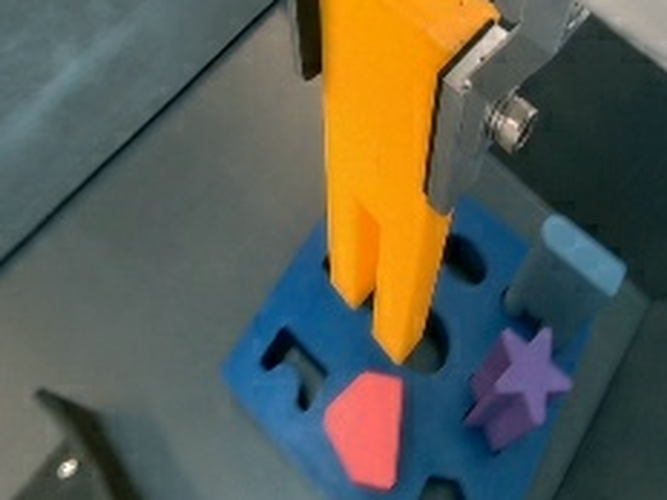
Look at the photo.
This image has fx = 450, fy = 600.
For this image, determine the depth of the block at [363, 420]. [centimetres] 29.9 cm
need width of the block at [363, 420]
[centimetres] 4.8 cm
